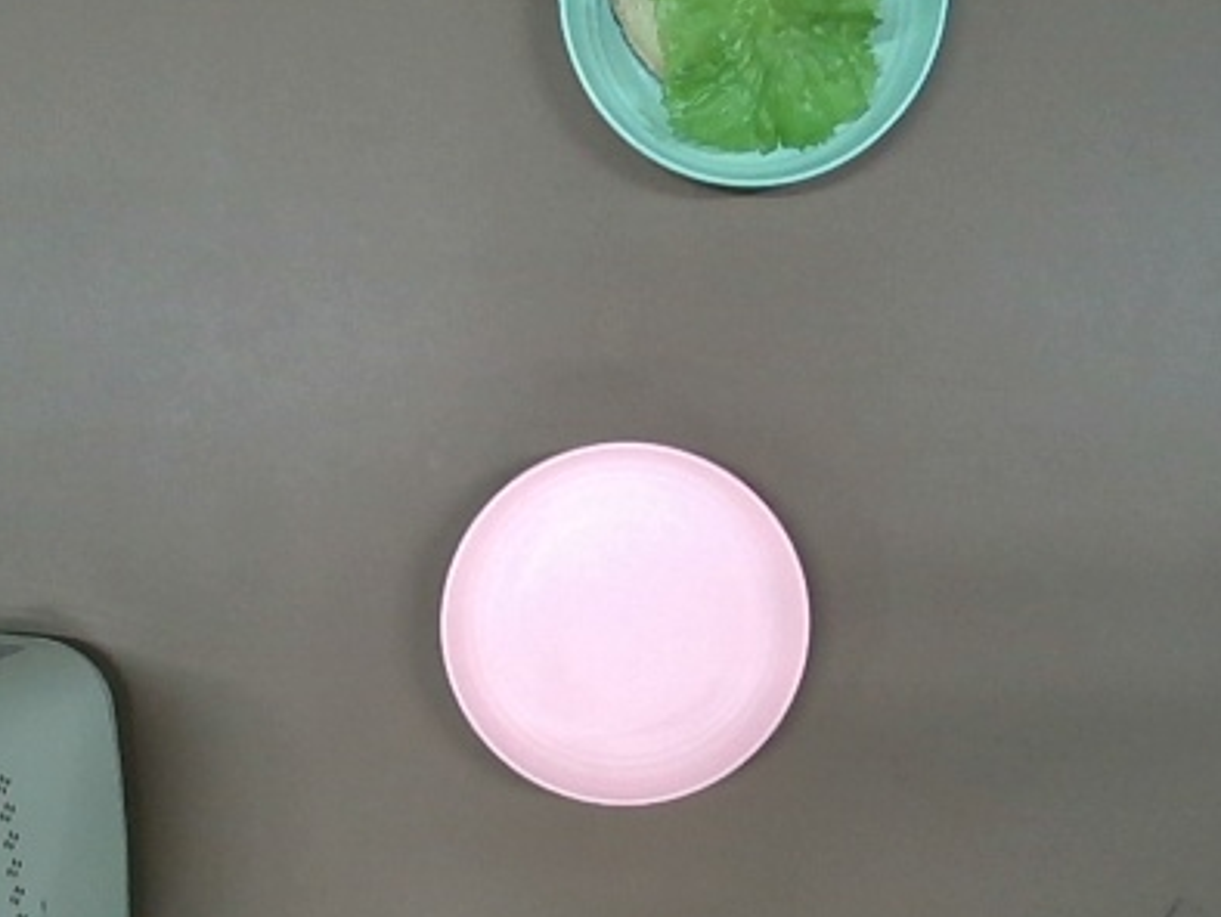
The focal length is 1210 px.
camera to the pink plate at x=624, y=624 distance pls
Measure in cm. 67 cm
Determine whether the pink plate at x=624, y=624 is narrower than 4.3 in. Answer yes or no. no
